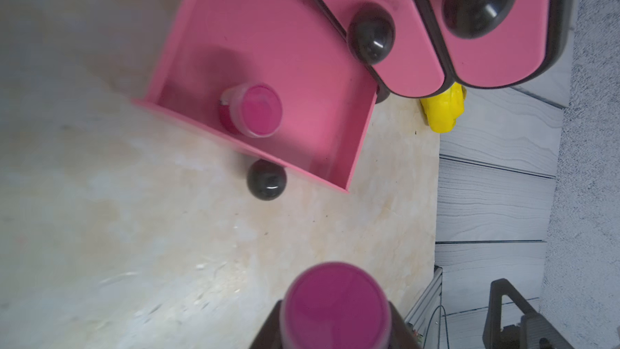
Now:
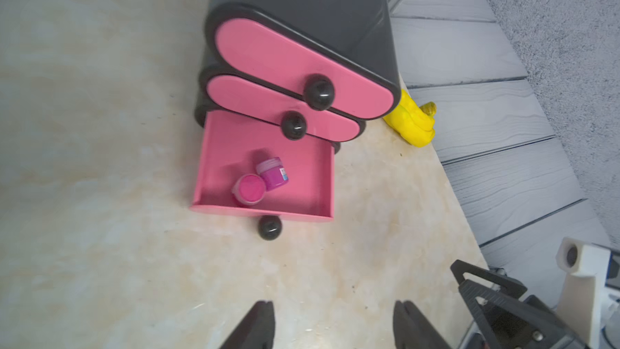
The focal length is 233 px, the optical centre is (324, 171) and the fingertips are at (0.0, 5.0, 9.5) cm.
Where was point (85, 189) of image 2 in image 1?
out of view
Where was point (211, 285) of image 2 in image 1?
[147, 246]
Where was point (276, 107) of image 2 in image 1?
out of view
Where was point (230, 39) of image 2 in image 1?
out of view
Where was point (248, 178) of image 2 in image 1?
[261, 94]
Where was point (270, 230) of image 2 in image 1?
[268, 187]
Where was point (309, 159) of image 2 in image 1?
[338, 96]
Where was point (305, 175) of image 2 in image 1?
[326, 116]
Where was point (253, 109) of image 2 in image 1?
out of view
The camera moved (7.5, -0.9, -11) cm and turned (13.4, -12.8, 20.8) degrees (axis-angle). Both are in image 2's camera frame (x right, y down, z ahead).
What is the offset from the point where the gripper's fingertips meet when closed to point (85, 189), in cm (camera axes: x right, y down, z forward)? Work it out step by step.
Match in image 1: out of view, so can't triangulate
Depth by eye ≈ 22.3 cm
Right of the camera ≈ -23.0 cm
Down from the camera ≈ 1.6 cm
Offset = (right, down, depth) - fingertips = (-23.0, 1.6, 22.3) - (0.0, 5.0, 9.5) = (-23.0, -3.4, 12.8) cm
Between the fingers? no
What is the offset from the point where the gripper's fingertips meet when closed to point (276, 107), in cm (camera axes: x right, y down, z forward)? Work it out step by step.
Match in image 1: out of view, so can't triangulate
Depth by eye ≈ 24.2 cm
Right of the camera ≈ -5.1 cm
Down from the camera ≈ -6.2 cm
Offset = (right, down, depth) - fingertips = (-5.1, -6.2, 24.2) - (0.0, 5.0, 9.5) = (-5.1, -11.2, 14.7) cm
Between the fingers? no
